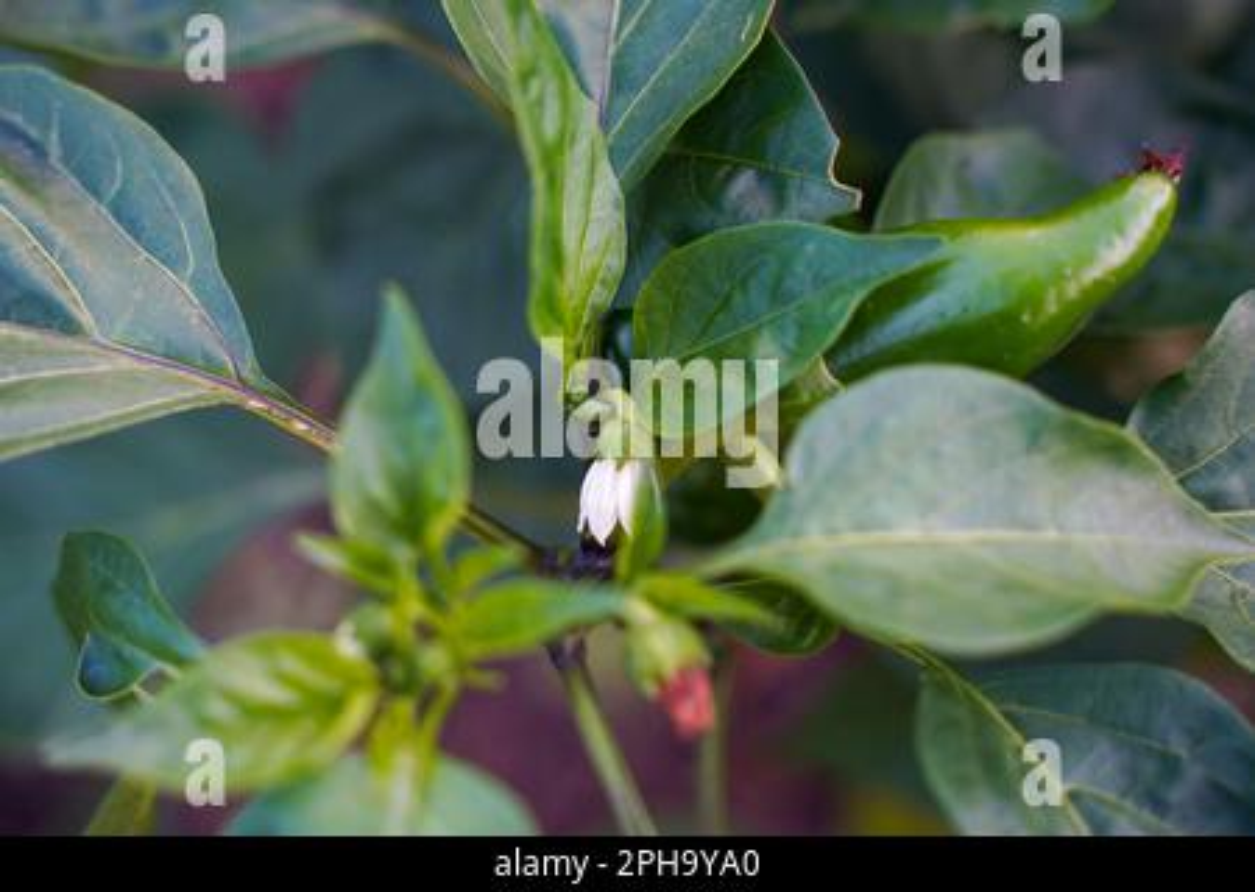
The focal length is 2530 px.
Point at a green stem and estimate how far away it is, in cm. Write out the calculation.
Location: (327, 444)
Edge pixels: (232, 394), (542, 558)
Apparent size = sqrt((542 - 232)**2 + (558 - 394)**2) = 351 px
Actual size ~ 6.1 cm
Depth = focal length * actual size / apparent size = 2530 * 6.1 / 351 = 44.0 cm
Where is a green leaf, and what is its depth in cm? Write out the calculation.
Location: (241, 712)
Edge pixels: (51, 762), (375, 681)
Apparent size = sqrt((375 - 51)**2 + (762 - 681)**2) = 334 px
Actual size ~ 4.8 cm
Depth = focal length * actual size / apparent size = 2530 * 4.8 / 334 = 36.4 cm
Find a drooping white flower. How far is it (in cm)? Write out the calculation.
Location: (612, 497)
Edge pixels: (592, 536), (628, 461)
Apparent size = sqrt((628 - 592)**2 + (536 - 461)**2) = 83 px
Actual size ~ 1.4 cm
Depth = focal length * actual size / apparent size = 2530 * 1.4 / 83 = 42.7 cm
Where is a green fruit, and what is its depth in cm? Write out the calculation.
Location: (1010, 282)
Edge pixels: (832, 366), (1175, 207)
Apparent size = sqrt((1175 - 832)**2 + (366 - 207)**2) = 378 px
Actual size ~ 6.4 cm
Depth = focal length * actual size / apparent size = 2530 * 6.4 / 378 = 42.8 cm
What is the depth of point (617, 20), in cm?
45.3
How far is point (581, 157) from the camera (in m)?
0.403
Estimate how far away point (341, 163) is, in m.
0.727
